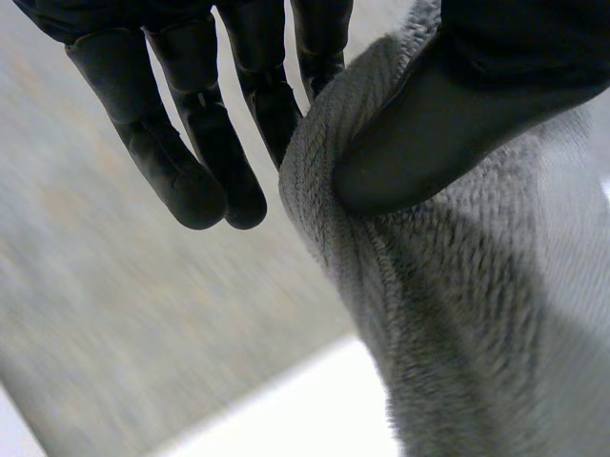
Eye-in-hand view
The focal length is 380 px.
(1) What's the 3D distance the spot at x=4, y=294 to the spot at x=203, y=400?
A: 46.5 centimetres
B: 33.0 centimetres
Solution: B
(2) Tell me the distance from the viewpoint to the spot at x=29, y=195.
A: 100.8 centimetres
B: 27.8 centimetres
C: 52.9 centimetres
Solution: C
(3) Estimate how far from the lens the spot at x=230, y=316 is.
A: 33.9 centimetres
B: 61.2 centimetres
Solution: B
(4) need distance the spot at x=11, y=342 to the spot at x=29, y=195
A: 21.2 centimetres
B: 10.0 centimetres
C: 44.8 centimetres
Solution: A
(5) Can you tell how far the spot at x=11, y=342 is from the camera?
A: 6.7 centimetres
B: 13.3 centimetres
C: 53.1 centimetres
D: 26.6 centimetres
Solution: C
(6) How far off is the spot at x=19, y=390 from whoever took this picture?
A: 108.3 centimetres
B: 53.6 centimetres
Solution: B
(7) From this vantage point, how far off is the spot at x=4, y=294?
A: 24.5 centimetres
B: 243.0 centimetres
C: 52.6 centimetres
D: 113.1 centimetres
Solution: C
